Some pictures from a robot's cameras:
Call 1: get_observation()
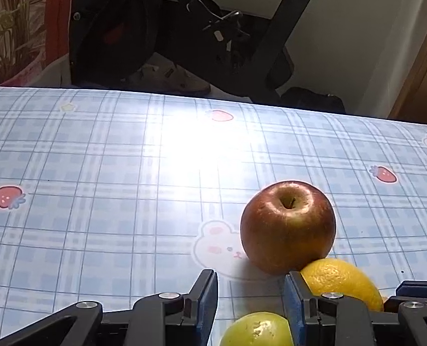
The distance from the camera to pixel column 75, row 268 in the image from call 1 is 9.5 in.
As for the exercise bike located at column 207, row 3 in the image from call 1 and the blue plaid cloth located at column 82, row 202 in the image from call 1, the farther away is the exercise bike.
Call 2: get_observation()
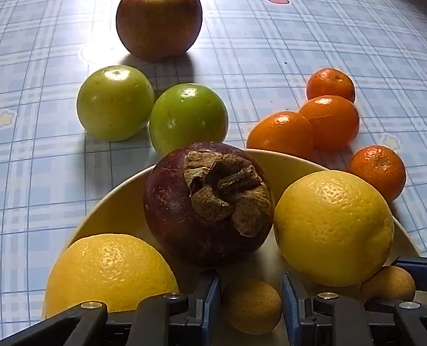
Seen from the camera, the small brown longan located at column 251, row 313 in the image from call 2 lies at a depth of 5.5 in.
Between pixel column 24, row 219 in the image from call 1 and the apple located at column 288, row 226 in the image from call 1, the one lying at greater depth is pixel column 24, row 219 in the image from call 1.
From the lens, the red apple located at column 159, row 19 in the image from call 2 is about 9.4 in away.
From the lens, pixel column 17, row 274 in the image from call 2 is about 6.9 in away.
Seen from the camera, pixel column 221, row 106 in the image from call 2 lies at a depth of 8.2 in.
